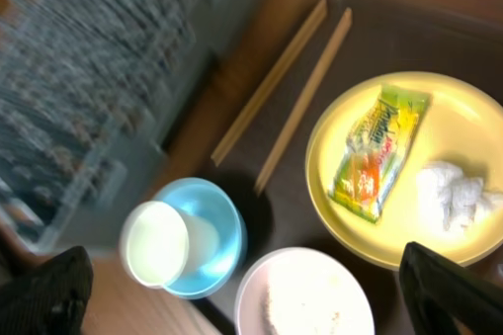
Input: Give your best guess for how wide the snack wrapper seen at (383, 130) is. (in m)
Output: 0.059
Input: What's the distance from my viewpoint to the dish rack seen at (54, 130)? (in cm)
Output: 51.2
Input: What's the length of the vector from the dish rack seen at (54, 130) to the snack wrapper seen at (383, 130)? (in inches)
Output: 19.0
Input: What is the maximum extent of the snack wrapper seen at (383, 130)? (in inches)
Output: 5.3
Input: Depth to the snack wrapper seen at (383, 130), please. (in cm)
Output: 32.4
